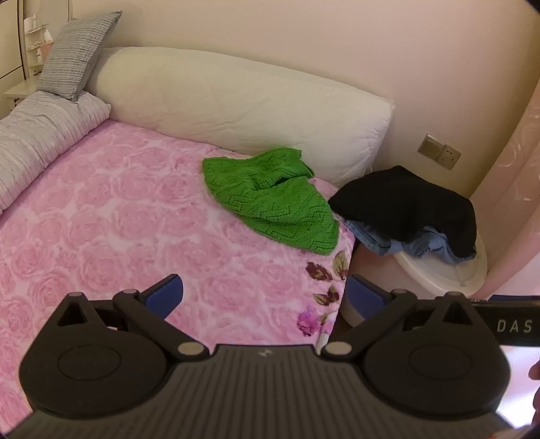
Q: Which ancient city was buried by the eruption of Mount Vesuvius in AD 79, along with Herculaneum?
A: Pompeii
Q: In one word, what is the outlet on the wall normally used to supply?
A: Electricity
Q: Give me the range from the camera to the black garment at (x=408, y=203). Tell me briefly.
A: I'd estimate 553 mm.
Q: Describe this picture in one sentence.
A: A black gripper is held over a bed with a pink patterned cover, where a crumpled green cloth lies near a long white bolster, with dark clothing in a white container beside the bed.
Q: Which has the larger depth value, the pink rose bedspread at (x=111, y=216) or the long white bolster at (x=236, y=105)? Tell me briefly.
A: Farther: the long white bolster
